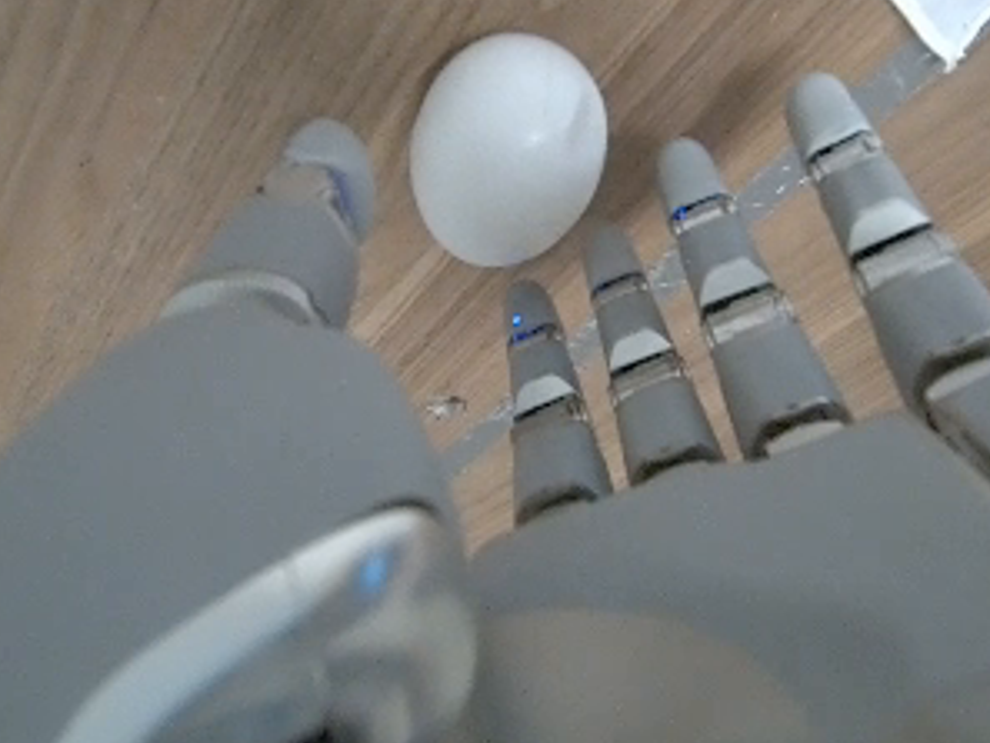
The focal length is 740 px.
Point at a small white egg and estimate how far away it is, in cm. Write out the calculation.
Pixel: (508, 148)
Opposite edges: (411, 149), (605, 149)
Size in pixels = 605 − 411 = 194 px
Actual size ≈ 4.3 cm
Depth = focal length × actual size / size in pixels = 740 × 4.3 / 194 = 16.4 cm
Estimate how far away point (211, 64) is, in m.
0.166
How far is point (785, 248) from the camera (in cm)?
25.8
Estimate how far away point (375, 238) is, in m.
0.214
